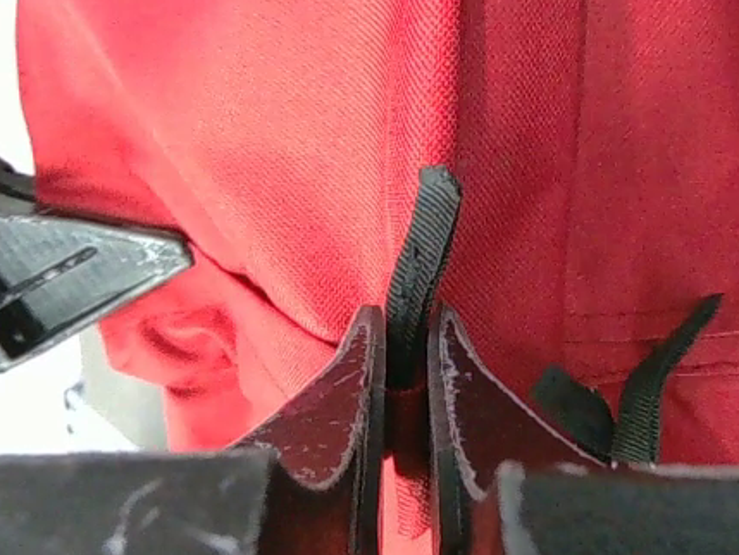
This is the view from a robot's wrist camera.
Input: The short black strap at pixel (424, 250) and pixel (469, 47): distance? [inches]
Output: Around 1.9 inches
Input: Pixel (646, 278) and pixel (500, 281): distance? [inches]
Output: Around 2.0 inches
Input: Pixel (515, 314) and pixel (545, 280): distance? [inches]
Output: Around 0.4 inches
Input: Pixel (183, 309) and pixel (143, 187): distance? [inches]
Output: Around 2.0 inches
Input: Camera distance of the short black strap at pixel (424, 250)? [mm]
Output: Around 121 millimetres
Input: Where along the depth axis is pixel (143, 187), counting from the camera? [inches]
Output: Around 10.0 inches
